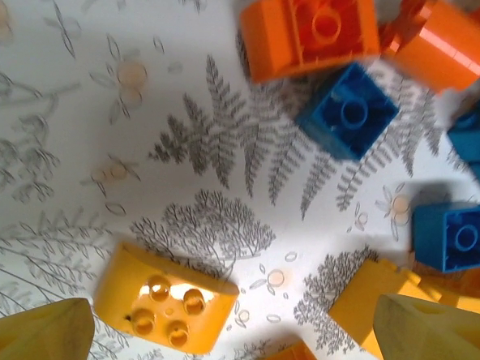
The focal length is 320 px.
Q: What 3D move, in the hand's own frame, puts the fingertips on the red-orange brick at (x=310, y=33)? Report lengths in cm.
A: right by 3.4 cm, up by 7.5 cm and forward by 8.3 cm
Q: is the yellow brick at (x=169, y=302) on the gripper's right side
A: no
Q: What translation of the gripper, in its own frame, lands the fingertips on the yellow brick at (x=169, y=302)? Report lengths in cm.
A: left by 2.7 cm, down by 3.0 cm and forward by 3.4 cm
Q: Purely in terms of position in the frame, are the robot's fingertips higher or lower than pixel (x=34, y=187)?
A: lower
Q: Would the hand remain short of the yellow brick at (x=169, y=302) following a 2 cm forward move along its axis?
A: yes
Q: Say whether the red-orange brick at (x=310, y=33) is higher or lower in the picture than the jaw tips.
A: higher
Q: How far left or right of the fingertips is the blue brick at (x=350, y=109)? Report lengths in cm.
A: right by 5.4 cm
